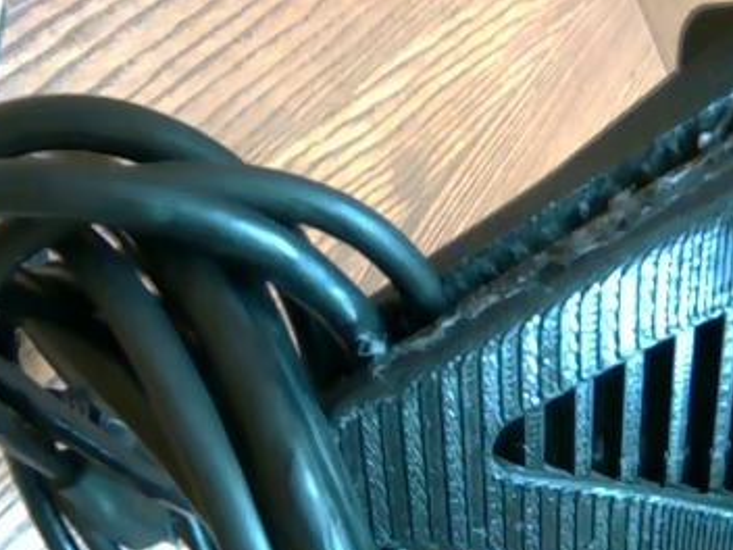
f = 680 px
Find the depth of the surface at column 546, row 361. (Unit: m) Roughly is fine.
0.06
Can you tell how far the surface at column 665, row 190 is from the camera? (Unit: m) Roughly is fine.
0.06
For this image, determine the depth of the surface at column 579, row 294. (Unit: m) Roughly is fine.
0.06
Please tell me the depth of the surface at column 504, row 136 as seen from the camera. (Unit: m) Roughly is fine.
0.49
